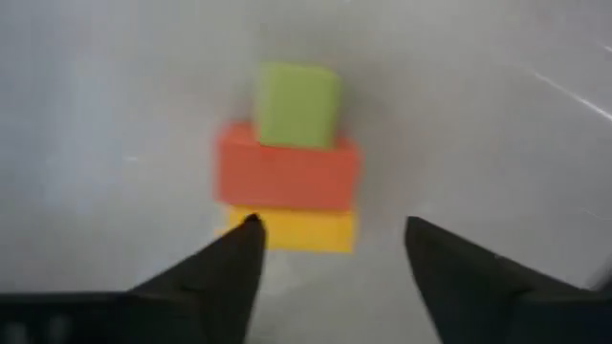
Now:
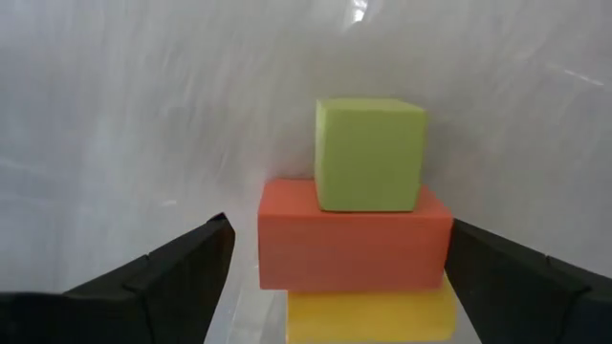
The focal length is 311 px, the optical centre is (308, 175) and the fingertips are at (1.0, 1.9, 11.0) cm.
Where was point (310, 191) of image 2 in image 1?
[254, 129]
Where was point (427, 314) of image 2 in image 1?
[334, 228]
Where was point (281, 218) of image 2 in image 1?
[236, 146]
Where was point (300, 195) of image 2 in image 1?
[248, 131]
